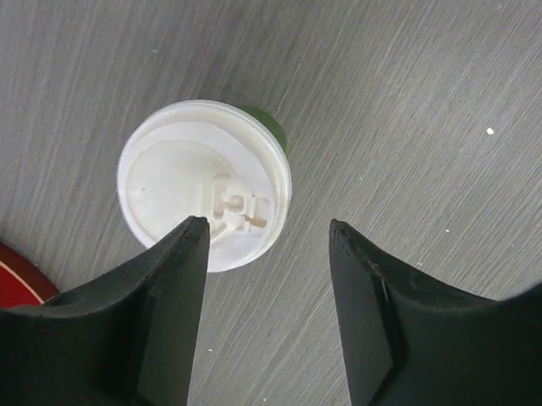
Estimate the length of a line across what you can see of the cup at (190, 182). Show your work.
Physical size: about 8.9 cm
Edge pixels: (117, 171), (290, 199)
Size in pixels = sqrt((290 - 117)^2 + (199 - 171)^2) = 175 px
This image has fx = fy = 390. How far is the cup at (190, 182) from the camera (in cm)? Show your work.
Distance = focal length * physical size / size in pixels = 390 * 8.9 / 175 = 19.8 cm
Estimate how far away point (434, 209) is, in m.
0.294
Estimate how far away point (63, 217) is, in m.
0.349
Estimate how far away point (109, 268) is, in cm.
35.7
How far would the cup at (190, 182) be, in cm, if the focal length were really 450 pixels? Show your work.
Distance = focal length * physical size / size in pixels = 450 * 8.9 / 175 = 22.9 cm
